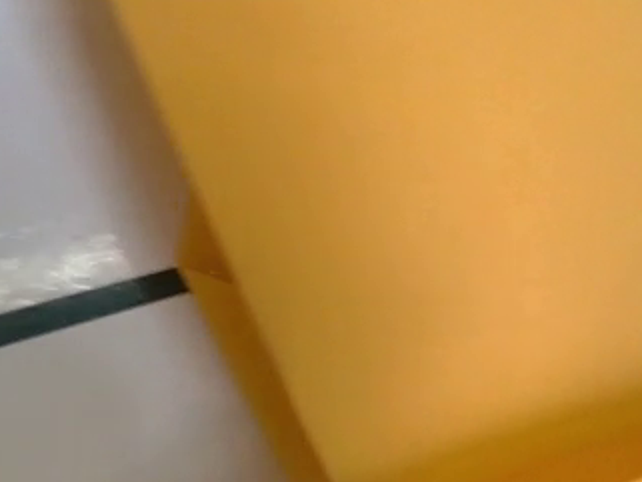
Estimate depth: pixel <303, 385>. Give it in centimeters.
11.3 cm

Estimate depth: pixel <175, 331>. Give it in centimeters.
11.0 cm

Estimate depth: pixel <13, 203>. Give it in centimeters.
9.8 cm

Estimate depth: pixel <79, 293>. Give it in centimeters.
10.2 cm

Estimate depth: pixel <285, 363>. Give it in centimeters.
11.2 cm

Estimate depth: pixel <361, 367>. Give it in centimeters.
11.6 cm

